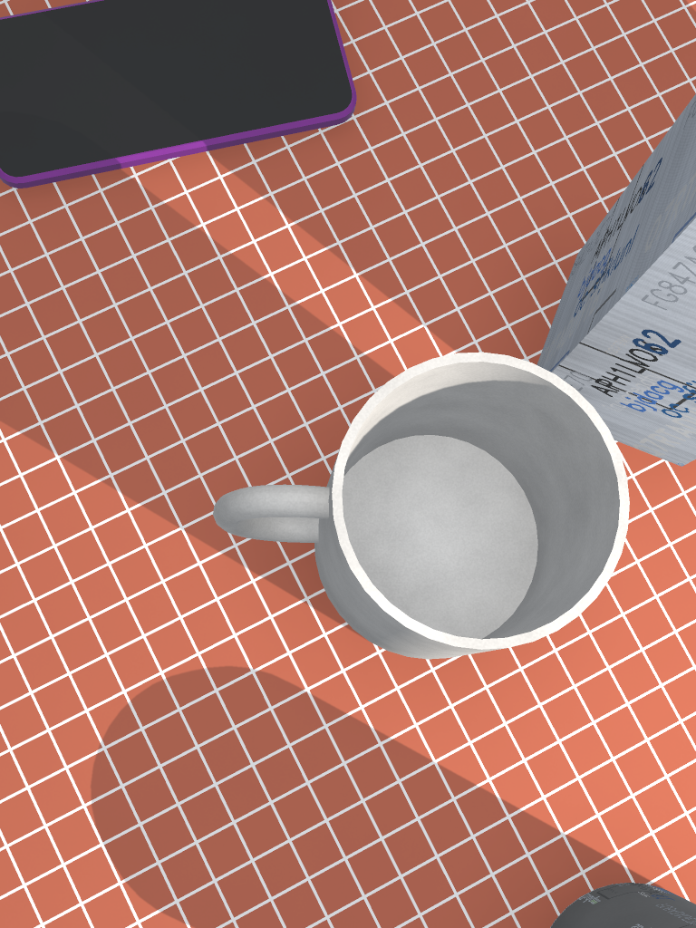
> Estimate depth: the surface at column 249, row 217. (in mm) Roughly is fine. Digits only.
491
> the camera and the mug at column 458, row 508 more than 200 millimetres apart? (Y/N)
Y
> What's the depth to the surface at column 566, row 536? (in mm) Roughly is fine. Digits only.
427
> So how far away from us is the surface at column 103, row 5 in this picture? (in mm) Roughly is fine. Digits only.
494
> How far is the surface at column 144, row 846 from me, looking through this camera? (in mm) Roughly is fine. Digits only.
444
